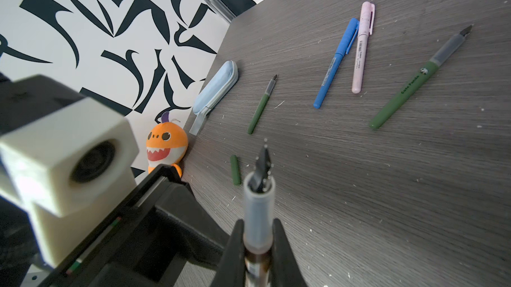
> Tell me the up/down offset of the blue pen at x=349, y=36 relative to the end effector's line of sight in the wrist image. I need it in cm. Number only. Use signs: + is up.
6.8
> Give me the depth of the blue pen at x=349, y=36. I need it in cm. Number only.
27.6
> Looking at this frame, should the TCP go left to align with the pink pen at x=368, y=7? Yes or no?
No.
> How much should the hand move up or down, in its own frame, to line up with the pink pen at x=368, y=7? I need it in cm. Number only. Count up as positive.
10.3
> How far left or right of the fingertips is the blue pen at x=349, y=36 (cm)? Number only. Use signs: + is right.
12.8
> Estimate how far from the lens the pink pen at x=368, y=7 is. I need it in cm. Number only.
27.0
